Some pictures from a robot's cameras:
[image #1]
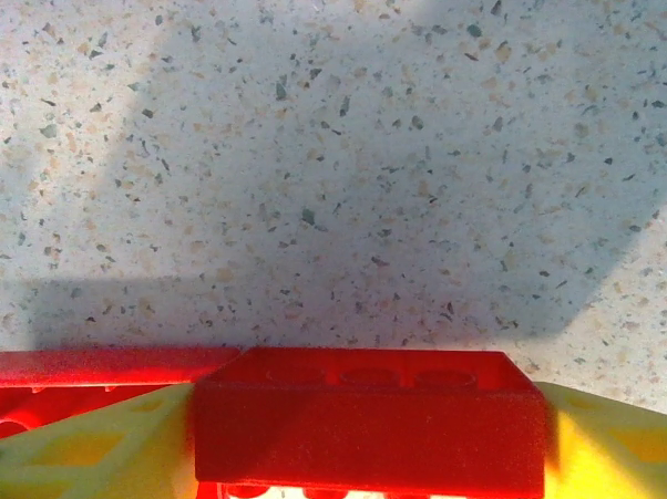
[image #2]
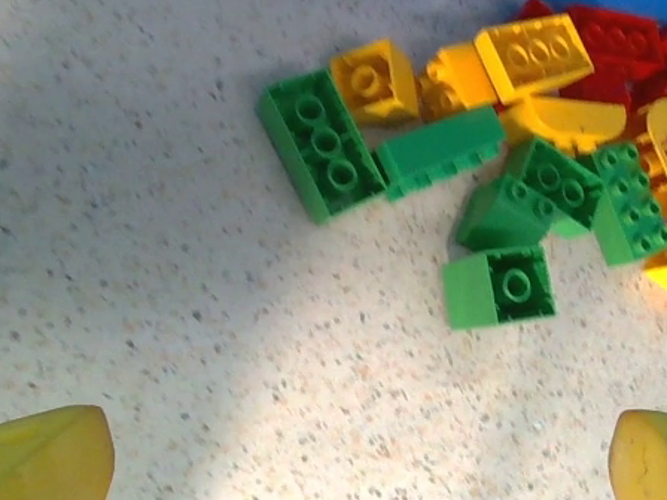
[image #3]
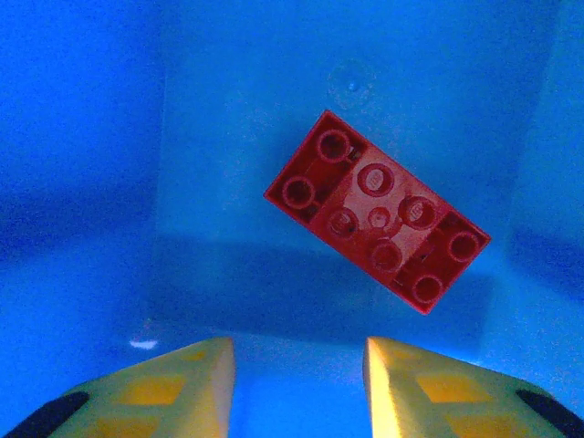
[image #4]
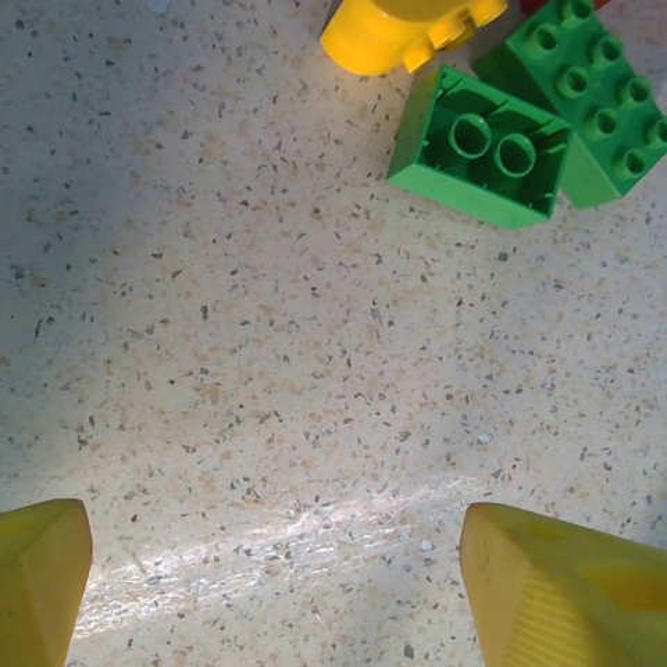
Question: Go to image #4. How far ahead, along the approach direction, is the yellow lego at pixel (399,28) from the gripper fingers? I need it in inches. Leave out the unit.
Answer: 4.1

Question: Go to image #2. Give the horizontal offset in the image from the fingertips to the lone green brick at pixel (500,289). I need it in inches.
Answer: right by 2.4

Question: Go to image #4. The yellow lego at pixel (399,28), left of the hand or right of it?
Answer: right

